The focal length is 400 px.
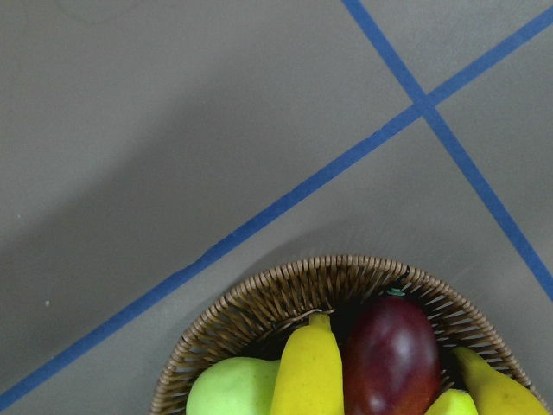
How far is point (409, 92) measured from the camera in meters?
0.273

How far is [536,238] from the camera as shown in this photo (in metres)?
0.279

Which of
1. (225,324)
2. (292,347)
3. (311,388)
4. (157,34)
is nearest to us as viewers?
(311,388)

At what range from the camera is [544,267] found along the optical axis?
280mm

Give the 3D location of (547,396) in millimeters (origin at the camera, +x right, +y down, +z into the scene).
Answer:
(196, 138, 286)

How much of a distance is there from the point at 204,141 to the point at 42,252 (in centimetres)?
13.6

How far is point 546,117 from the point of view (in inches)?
10.80

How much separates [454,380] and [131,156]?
0.839 feet

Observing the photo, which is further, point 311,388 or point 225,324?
point 225,324

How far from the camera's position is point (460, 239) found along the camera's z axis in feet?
0.914

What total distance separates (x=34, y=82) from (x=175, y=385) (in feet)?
0.724

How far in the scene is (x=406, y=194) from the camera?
27.7cm

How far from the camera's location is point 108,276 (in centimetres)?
27.8

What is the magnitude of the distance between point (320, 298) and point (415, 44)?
0.604ft

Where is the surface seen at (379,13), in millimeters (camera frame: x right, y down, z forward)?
(70, -131, 270)

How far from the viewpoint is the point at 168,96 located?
10.69 inches

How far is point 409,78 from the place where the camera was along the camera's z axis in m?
0.272

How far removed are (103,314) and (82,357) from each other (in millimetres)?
35

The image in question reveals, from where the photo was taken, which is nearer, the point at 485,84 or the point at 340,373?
the point at 340,373

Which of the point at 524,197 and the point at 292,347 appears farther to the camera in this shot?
the point at 524,197

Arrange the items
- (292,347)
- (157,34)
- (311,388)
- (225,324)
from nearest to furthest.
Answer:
(311,388) → (292,347) → (225,324) → (157,34)

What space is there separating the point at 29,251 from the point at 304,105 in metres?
0.215

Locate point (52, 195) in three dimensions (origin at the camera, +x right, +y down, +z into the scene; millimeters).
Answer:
(-155, -7, 274)
